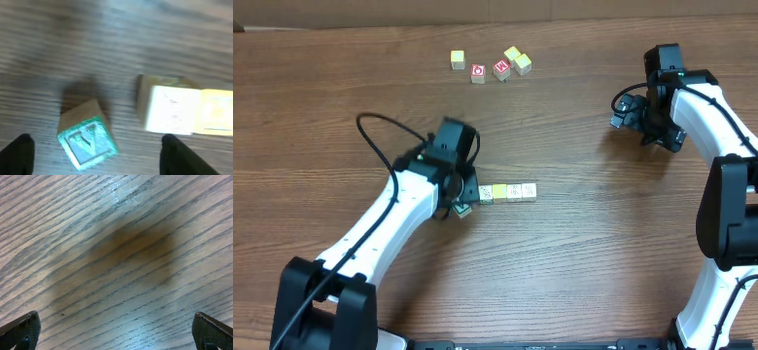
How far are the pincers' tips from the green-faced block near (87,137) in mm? 36mm
